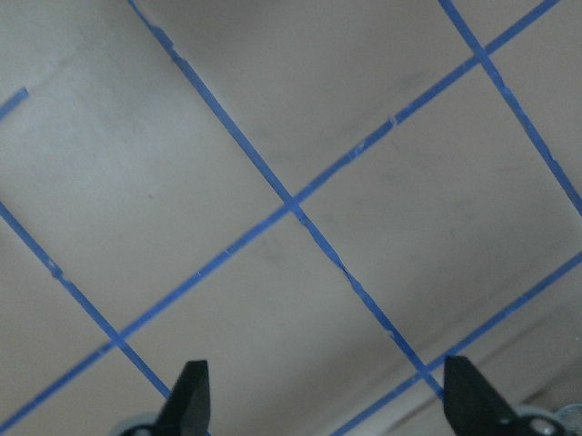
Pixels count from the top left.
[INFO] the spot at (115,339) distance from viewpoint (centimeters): 45.5
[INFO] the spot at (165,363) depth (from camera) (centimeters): 46.0
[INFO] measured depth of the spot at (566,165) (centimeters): 43.5
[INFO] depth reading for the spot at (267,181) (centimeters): 43.1
